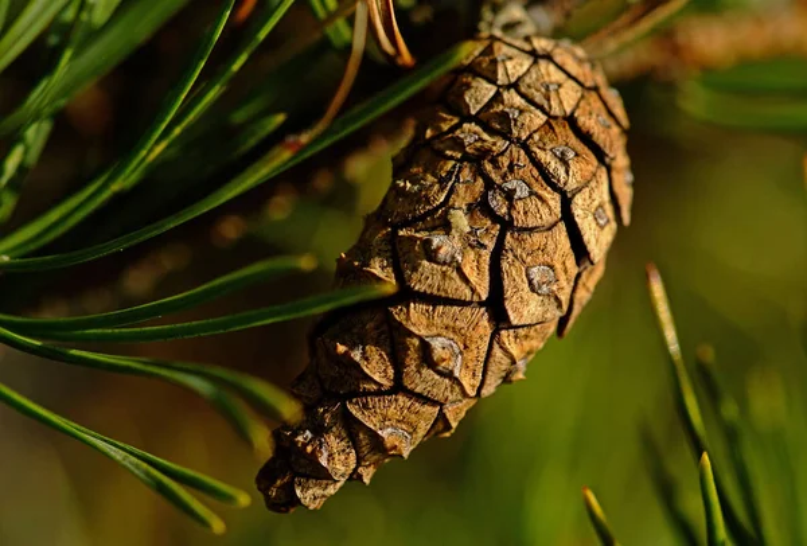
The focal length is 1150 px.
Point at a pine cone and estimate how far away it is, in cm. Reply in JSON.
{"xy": [463, 262], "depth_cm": 9.4}
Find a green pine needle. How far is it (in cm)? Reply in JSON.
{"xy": [230, 320], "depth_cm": 8.5}
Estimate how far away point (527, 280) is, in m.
0.096
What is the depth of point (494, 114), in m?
0.100
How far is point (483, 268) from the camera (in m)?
0.095
